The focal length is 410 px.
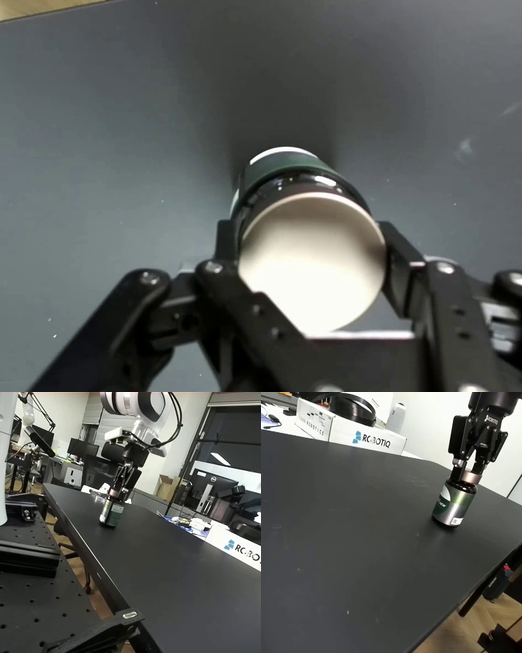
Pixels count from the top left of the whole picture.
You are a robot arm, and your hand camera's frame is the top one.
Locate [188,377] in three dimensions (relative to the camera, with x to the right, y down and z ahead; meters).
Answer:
(-0.053, 0.134, 0.296)

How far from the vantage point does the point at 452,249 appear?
0.282 metres

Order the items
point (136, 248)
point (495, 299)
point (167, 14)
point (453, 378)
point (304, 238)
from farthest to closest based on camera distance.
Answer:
point (136, 248) > point (167, 14) > point (304, 238) > point (495, 299) > point (453, 378)

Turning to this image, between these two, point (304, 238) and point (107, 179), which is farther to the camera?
point (107, 179)

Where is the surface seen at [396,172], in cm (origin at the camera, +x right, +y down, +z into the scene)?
(8.7, -1.5, 27.0)

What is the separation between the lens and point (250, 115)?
0.855 feet

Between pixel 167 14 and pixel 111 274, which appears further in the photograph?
pixel 111 274

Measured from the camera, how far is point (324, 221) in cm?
14.7

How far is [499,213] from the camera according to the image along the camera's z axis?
27.8 cm

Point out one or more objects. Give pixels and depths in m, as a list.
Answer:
- pale round cap [314, 259]: 0.150 m

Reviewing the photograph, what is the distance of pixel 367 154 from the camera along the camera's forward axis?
26.8 cm

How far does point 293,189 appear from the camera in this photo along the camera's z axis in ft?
0.506

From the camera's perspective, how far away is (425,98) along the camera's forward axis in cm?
26.2

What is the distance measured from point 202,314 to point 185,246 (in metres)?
0.166

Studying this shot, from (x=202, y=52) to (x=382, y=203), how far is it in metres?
0.151

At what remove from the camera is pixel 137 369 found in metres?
0.098

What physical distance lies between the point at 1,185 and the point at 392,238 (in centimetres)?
25.3

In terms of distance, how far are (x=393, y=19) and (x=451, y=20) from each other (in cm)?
3.4
